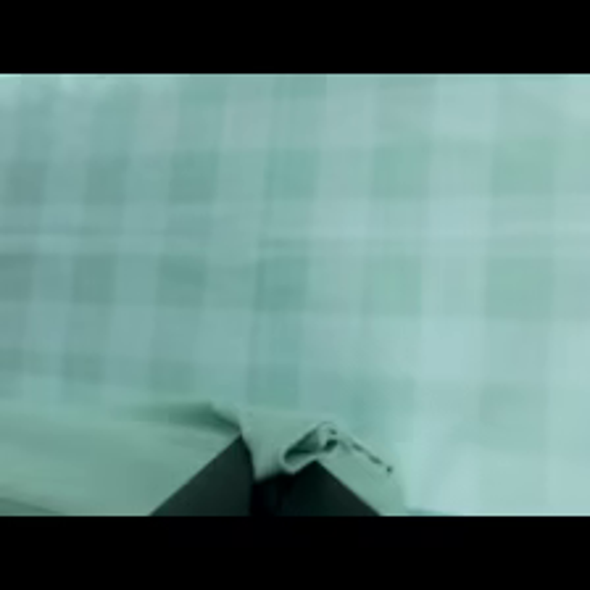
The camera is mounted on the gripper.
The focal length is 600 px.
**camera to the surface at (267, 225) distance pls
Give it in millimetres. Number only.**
456

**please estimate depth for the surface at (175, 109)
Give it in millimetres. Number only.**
510

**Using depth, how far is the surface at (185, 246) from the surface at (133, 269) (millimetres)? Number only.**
51

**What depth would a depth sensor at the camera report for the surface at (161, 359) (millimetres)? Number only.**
469

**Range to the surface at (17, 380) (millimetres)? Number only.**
509

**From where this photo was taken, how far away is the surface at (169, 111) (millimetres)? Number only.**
511

